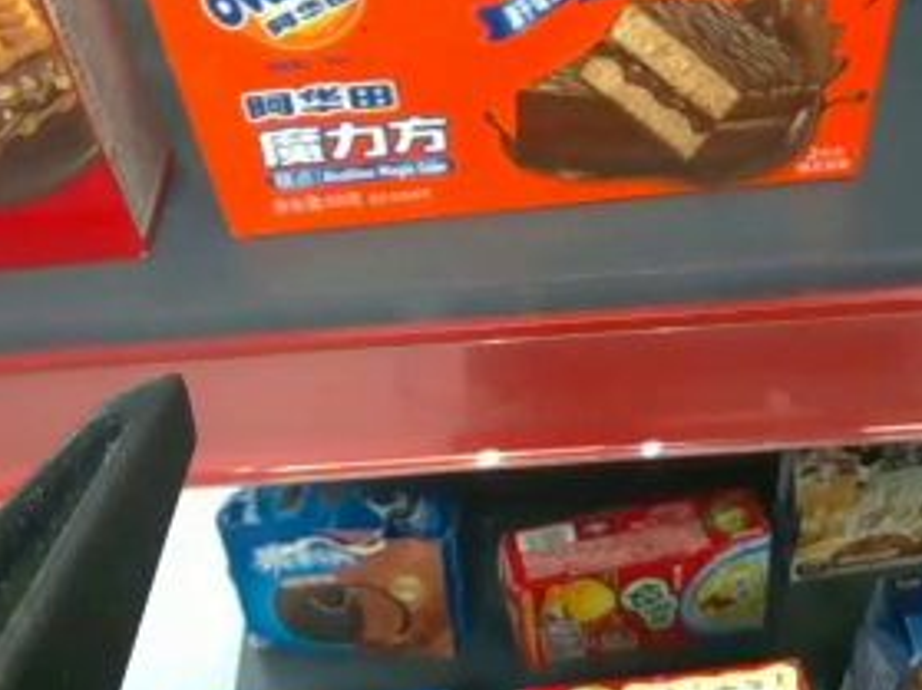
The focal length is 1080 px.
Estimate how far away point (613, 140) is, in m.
0.266
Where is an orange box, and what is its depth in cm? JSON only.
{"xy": [494, 44], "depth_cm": 24.5}
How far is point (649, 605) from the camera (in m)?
0.591
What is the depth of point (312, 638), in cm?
62.7
